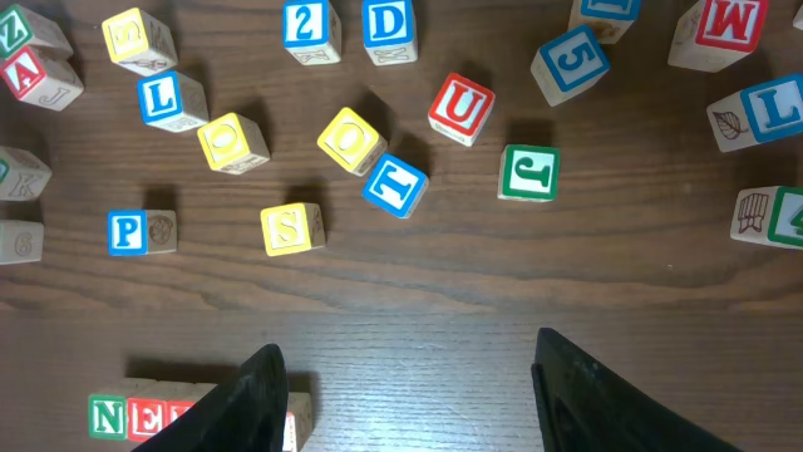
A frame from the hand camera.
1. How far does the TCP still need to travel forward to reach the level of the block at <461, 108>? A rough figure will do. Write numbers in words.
one hundred seventy-three millimetres
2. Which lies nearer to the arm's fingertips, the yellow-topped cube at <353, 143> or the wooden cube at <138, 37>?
the yellow-topped cube
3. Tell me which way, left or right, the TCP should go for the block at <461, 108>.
right
